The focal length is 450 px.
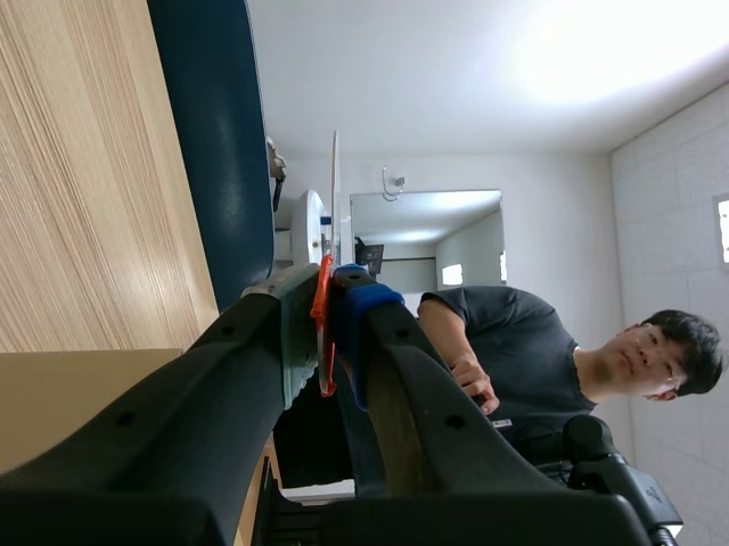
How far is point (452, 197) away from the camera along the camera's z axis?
2964mm

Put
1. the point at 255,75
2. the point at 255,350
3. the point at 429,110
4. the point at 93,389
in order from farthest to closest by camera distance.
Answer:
the point at 429,110
the point at 255,75
the point at 93,389
the point at 255,350

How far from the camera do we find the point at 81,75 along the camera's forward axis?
294mm

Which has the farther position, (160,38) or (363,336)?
(160,38)

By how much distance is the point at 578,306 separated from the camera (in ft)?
9.45

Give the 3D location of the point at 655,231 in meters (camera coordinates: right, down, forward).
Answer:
(1.628, -0.223, 2.529)

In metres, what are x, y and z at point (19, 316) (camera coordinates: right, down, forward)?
(-0.193, 0.026, 0.241)

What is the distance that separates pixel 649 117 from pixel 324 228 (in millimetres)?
1962

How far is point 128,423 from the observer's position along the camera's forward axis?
6.2 cm

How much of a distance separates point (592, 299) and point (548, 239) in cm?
48.4

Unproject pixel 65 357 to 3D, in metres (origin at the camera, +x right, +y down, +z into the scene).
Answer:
(-0.139, 0.040, 0.201)

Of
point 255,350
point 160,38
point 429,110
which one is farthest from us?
point 429,110

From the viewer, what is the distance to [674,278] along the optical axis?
2393mm

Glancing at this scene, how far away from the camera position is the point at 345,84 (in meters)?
2.04

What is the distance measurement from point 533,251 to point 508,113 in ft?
3.18

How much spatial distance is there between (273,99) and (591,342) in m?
2.41

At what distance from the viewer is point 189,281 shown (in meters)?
0.50

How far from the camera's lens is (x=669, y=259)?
243.7cm

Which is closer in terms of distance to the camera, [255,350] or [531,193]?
[255,350]

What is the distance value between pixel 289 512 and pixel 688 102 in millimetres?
2597

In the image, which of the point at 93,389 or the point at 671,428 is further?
the point at 671,428

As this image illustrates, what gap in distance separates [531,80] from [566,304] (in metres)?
1.49

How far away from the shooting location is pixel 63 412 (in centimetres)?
17.3
